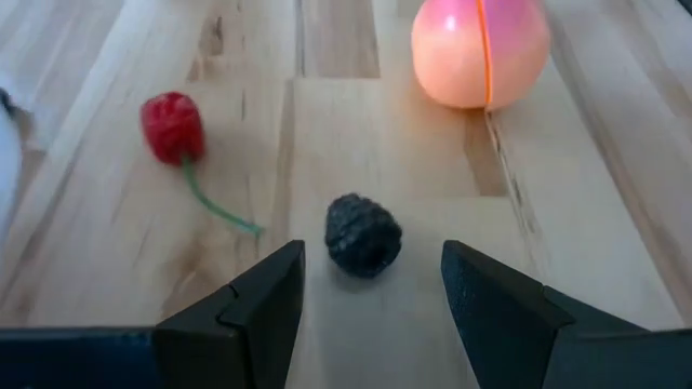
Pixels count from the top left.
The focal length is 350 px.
**Question:** Tell me how far into the scene the red cherry at (171, 125) sits, measured from the camera.
A) 4.3 cm
B) 2.6 cm
C) 7.2 cm
D) 11.9 cm
**Answer:** D

**Question:** Please determine whether the point at (622, 147) is closer to the camera than the small dark blackberry at (364, 235).
A) No
B) Yes
**Answer:** A

**Question:** What depth does the camera see the point at (231, 198) at?
A) 12.3 cm
B) 6.7 cm
**Answer:** A

**Question:** quick q: the point at (437, 62) farther from cam than the point at (606, 109)?
A) No
B) Yes
**Answer:** A

**Question:** What's the camera-distance offset of the point at (396, 64) beyond the point at (356, 165)?
A) 3.1 cm
B) 2.0 cm
**Answer:** A

**Question:** What's the range from the camera to the point at (278, 109)?
A) 14.6 cm
B) 3.5 cm
C) 29.8 cm
D) 7.1 cm
**Answer:** A

